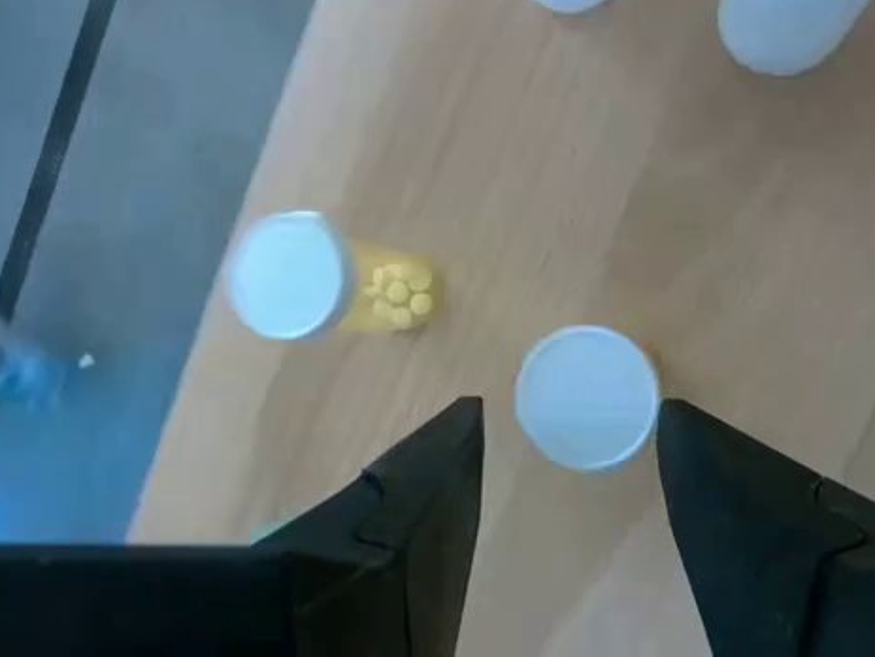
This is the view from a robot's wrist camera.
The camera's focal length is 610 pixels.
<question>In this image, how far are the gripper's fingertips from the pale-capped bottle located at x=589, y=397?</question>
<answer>0.006 m.</answer>
